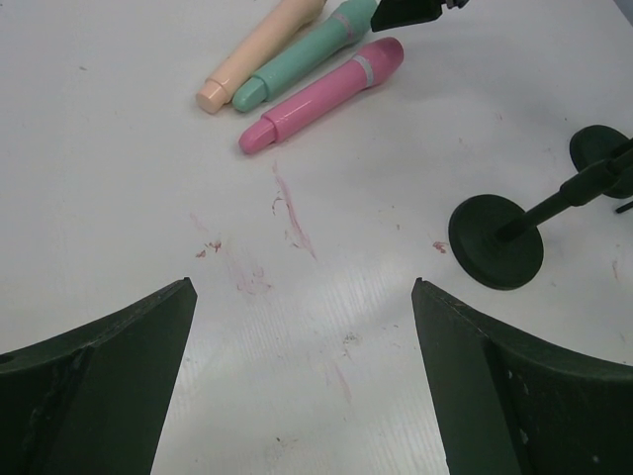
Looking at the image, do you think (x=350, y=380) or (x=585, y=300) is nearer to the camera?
(x=350, y=380)

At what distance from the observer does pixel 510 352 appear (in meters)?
0.08

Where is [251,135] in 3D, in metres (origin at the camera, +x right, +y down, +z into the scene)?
(-0.067, -0.106, 0.383)

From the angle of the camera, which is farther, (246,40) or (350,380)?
(246,40)

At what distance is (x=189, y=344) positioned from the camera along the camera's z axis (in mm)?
317

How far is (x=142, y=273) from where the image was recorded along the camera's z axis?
1.082 ft

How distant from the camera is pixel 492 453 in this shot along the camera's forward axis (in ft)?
0.27

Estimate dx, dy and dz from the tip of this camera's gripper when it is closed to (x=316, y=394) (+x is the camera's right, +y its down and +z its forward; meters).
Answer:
(0.004, 0.109, 0.177)

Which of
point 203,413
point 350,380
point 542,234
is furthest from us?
point 542,234

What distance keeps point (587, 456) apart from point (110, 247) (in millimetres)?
353

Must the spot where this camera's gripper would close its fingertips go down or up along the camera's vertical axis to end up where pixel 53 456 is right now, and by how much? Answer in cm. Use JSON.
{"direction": "down", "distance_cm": 2.2}

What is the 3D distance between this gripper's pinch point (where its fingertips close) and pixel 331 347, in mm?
209

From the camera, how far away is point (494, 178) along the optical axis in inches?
18.35

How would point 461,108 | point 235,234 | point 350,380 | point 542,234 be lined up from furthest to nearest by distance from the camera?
point 461,108 → point 542,234 → point 235,234 → point 350,380

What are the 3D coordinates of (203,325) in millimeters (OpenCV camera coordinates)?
(-98, 70, 326)

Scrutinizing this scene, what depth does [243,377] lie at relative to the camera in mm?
318

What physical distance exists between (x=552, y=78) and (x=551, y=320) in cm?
37.7

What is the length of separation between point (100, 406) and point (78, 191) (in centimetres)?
31.7

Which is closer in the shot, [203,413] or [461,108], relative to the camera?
[203,413]

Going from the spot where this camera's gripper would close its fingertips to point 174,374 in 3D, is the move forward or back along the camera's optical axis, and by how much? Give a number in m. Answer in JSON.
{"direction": "back", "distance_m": 0.019}

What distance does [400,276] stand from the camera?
38.7 cm

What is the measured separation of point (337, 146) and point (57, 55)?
0.990ft

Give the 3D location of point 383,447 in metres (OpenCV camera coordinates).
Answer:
(0.054, 0.172, 0.322)

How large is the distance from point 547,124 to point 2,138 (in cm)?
63.1

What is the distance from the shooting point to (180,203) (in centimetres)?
36.2

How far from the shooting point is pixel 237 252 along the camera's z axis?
0.36 m

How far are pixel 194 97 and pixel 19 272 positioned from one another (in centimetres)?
23.2
